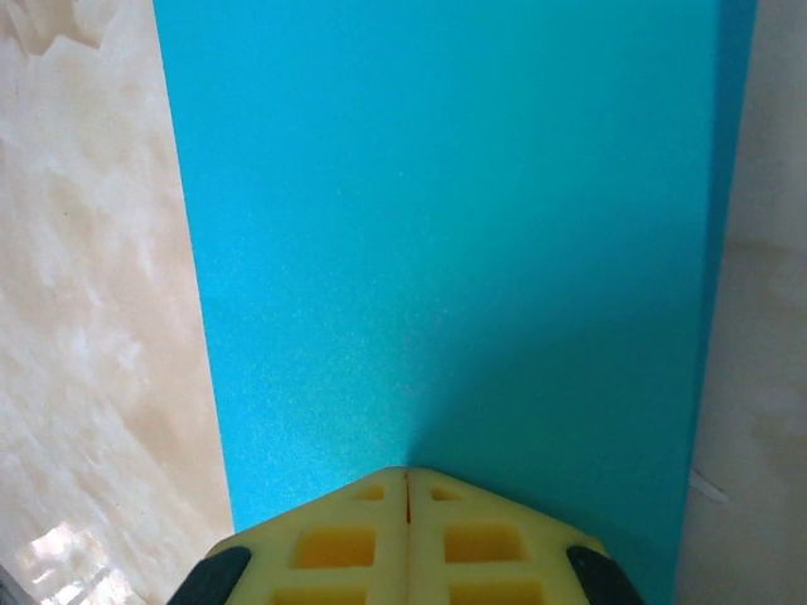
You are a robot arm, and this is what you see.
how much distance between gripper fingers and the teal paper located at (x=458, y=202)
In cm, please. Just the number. 5.6
